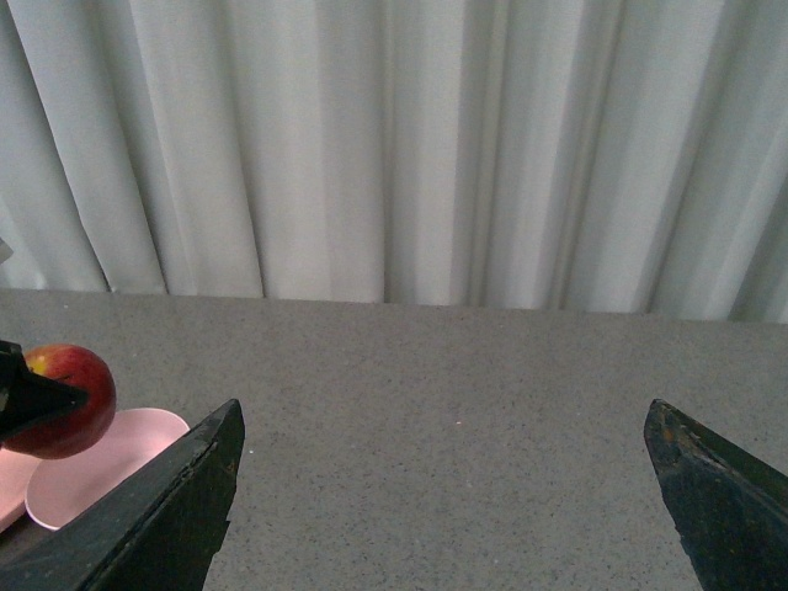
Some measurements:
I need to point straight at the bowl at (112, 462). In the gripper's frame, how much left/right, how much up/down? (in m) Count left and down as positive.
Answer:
[0.257, 0.267]
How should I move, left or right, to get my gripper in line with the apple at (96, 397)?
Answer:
left
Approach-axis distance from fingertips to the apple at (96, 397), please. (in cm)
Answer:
15.6
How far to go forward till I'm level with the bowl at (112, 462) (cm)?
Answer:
22.2
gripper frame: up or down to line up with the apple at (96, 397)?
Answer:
down
